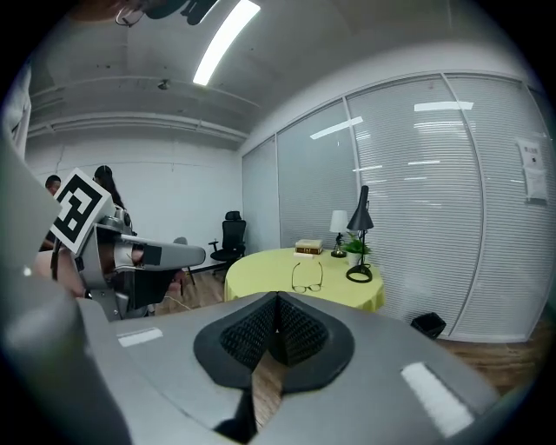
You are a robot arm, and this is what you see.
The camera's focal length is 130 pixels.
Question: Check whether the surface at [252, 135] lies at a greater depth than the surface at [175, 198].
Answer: Yes.

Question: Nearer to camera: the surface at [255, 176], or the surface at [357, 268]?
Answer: The surface at [357, 268].

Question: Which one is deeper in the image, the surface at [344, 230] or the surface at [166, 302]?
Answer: The surface at [166, 302].

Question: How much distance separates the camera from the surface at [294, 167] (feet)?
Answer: Around 5.4 ft.

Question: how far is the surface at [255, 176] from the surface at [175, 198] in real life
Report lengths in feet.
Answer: Around 5.0 ft.

